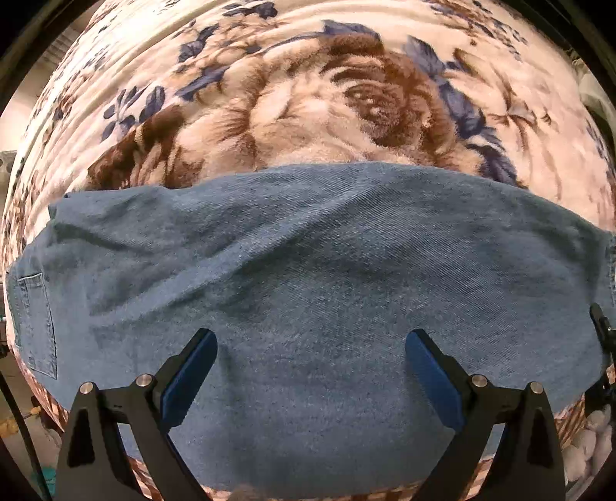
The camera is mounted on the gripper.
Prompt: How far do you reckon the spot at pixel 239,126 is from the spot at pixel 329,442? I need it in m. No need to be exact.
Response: About 0.23 metres.

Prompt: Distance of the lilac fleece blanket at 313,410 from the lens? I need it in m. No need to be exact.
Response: I can't see the lilac fleece blanket here.

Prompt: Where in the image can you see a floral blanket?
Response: 308,96

